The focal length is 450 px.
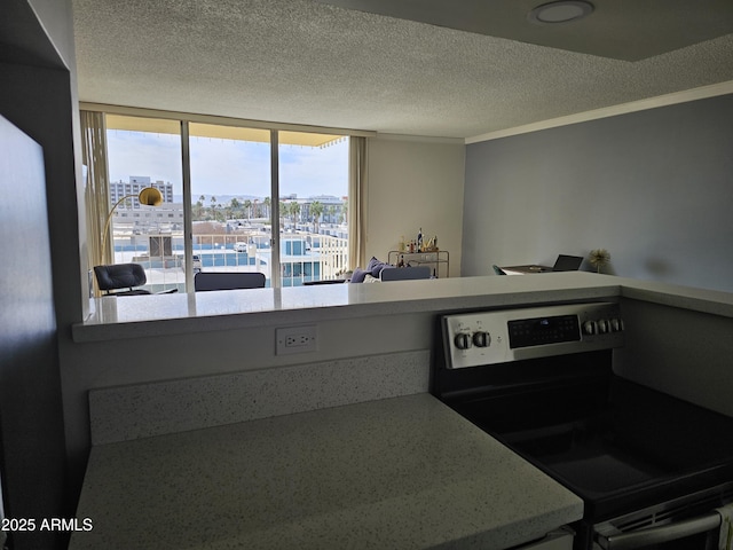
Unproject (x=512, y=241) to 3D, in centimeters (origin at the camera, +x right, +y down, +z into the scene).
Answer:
(201, -47, 620)

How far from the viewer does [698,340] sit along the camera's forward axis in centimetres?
133

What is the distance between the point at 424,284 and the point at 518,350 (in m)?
0.36

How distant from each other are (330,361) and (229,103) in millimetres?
4308

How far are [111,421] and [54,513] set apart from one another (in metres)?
0.21

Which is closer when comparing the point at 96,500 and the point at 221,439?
the point at 96,500

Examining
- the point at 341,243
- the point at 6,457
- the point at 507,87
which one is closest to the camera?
the point at 6,457

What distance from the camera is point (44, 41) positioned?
79 centimetres

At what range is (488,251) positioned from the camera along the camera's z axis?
669cm

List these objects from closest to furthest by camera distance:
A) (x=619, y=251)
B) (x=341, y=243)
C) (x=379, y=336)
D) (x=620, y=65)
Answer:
(x=379, y=336) < (x=620, y=65) < (x=619, y=251) < (x=341, y=243)

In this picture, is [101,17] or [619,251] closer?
[101,17]

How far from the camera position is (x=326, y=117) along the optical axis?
540cm

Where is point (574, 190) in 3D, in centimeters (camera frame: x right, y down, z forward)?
(242, -98, 523)

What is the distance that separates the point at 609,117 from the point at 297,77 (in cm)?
333

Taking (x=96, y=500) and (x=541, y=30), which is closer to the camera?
(x=96, y=500)

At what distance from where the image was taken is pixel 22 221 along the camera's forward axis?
69 cm

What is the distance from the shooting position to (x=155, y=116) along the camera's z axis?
518 centimetres

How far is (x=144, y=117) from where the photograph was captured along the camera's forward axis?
17.1 feet

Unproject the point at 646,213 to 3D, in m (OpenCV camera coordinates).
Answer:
(2.76, -0.60, 4.43)

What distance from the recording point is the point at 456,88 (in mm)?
3994

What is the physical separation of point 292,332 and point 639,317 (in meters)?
1.16

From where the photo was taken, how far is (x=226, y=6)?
243cm

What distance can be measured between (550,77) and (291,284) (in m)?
4.12
